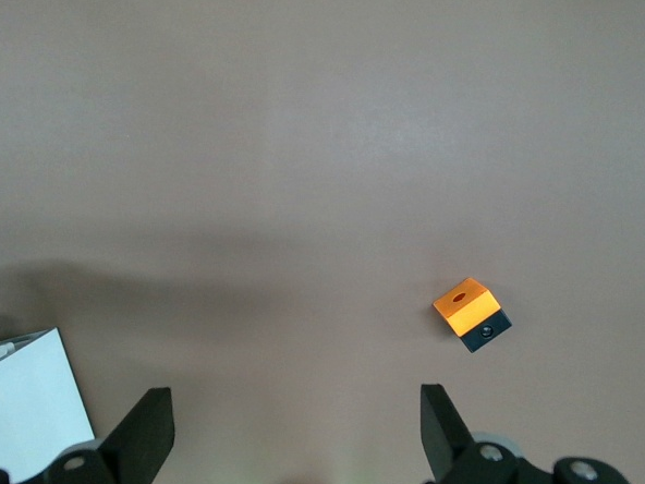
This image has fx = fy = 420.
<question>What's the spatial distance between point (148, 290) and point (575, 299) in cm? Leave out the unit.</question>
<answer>66.6</answer>
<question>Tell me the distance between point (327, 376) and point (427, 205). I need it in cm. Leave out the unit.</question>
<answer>31.2</answer>
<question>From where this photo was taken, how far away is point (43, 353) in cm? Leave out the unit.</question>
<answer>60.7</answer>
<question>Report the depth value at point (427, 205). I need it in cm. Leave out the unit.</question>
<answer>63.2</answer>
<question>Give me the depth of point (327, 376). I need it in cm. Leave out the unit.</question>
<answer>67.7</answer>
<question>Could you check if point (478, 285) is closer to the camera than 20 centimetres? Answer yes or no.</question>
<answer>No</answer>
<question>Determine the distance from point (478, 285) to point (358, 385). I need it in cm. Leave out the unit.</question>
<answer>24.8</answer>
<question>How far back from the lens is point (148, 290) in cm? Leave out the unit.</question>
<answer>64.9</answer>
